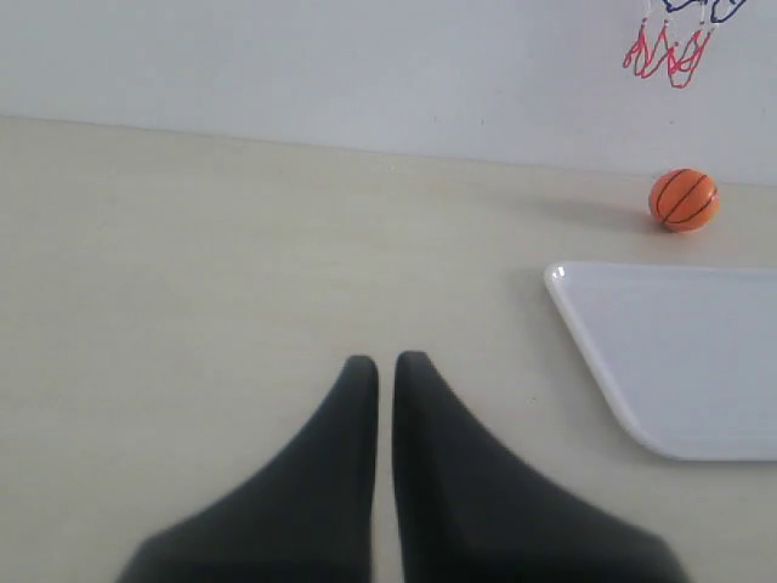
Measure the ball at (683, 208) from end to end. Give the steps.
Actual size ≈ 6.1 cm
Edges: (683, 169), (683, 231)
Size in pixels = 231 − 169 = 62 px
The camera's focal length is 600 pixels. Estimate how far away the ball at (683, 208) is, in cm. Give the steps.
Depth = focal length × actual size ÷ size in pixels = 600 × 6.1 ÷ 62 = 59.0 cm
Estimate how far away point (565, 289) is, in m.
0.484
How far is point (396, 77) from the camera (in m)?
0.651
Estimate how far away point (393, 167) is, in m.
0.678
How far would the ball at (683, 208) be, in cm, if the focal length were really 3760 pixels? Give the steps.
Depth = focal length × actual size ÷ size in pixels = 3760 × 6.1 ÷ 62 = 369.9 cm
